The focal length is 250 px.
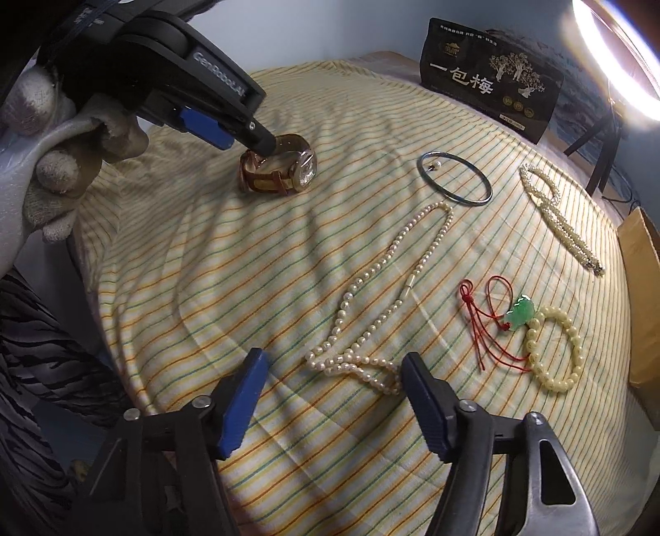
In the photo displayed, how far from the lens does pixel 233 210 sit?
16.0cm

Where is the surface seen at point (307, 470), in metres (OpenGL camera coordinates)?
(-0.011, -0.081, -0.091)

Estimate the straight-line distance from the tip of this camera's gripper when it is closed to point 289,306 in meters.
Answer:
0.035

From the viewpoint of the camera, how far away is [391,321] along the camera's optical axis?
126mm

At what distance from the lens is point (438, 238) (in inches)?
5.83

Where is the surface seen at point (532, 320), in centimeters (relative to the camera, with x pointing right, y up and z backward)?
(12.4, -2.1, -12.0)

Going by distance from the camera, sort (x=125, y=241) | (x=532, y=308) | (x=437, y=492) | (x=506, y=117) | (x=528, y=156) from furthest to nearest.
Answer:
(x=506, y=117)
(x=528, y=156)
(x=125, y=241)
(x=532, y=308)
(x=437, y=492)

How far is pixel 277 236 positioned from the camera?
0.150m

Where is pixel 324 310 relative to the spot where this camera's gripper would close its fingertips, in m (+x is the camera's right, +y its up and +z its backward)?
(-0.005, 0.025, 0.000)

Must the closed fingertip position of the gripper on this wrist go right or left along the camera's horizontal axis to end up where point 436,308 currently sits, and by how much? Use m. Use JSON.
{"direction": "right", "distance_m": 0.055}

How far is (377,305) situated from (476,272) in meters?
0.069

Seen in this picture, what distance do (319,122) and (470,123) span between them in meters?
0.196

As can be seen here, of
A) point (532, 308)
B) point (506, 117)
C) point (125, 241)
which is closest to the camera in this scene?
point (532, 308)

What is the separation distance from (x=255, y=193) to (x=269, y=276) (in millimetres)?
72

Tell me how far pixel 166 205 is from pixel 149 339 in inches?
4.46

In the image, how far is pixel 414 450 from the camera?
9.5cm

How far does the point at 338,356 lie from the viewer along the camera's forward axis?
11.7cm

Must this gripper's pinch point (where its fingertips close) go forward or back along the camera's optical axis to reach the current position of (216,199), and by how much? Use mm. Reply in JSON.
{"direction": "forward", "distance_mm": 36}

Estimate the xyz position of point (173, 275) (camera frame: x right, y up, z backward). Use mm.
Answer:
(-97, 7, -135)

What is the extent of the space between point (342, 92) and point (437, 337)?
0.319 metres

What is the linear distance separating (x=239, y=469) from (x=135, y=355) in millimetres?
84

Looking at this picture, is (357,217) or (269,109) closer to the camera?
(357,217)

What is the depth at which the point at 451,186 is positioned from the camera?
0.577 feet

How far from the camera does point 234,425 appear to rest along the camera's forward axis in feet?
0.225

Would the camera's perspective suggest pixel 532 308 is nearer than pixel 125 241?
Yes

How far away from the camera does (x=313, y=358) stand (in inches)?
4.60

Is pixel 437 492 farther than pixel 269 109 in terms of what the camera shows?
No
